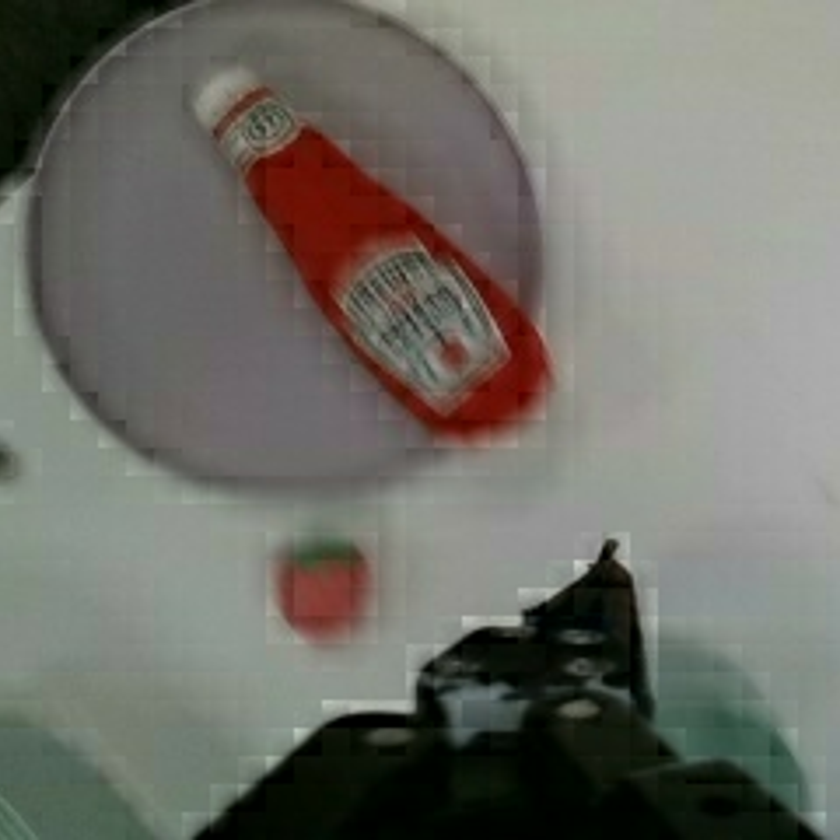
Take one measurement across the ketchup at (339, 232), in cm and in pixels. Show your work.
Real size: about 21.0 cm
Edges: (198, 91), (522, 416)
Size in the image = sqrt((522 - 198)^2 + (416 - 91)^2) = 459 px
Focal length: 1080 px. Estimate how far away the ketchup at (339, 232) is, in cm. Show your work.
Depth = focal length * real size / size in the image = 1080 * 21.0 / 459 = 49.4 cm
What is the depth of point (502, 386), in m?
0.484
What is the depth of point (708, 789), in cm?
8.7
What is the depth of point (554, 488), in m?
0.529
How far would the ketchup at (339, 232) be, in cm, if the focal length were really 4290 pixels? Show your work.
Depth = focal length * real size / size in the image = 4290 * 21.0 / 459 = 196.3 cm
